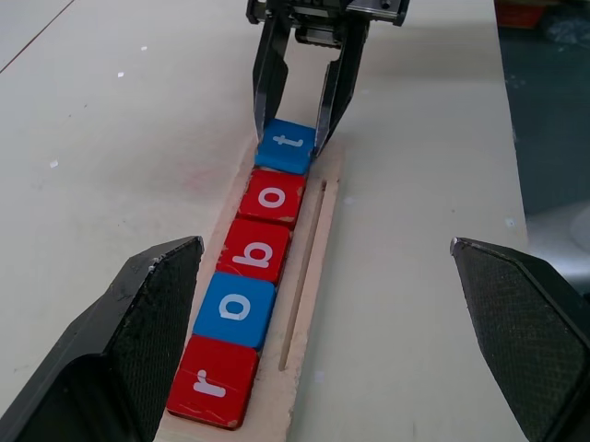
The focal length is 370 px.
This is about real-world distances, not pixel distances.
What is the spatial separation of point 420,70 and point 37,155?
0.876ft

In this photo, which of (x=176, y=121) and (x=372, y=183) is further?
(x=176, y=121)

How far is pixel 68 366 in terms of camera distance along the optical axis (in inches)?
2.16

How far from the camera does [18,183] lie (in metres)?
0.216

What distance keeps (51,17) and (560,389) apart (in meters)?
0.421

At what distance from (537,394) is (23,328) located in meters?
0.201

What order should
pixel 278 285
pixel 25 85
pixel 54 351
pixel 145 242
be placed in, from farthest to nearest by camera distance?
1. pixel 25 85
2. pixel 145 242
3. pixel 278 285
4. pixel 54 351

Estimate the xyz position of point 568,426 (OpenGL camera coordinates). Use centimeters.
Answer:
(4.7, -3.5, -6.2)

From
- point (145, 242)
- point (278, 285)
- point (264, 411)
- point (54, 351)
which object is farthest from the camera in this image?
point (145, 242)

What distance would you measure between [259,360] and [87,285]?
96 millimetres

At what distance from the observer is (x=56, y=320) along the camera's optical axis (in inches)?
6.71

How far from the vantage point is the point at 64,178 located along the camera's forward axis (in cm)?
21.8

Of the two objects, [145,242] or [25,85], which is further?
[25,85]

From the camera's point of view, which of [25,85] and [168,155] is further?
[25,85]

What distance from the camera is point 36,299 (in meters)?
0.176

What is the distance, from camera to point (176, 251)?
0.275 feet

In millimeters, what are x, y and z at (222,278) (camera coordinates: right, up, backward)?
(-33, -26, -168)

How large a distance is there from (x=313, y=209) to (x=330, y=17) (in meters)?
0.103

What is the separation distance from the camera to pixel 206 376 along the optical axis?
144 millimetres

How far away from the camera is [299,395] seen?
0.489 ft

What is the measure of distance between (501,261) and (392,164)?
0.479ft

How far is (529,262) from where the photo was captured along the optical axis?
0.074m

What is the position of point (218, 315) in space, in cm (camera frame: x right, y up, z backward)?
(-3.3, -4.0, -15.8)
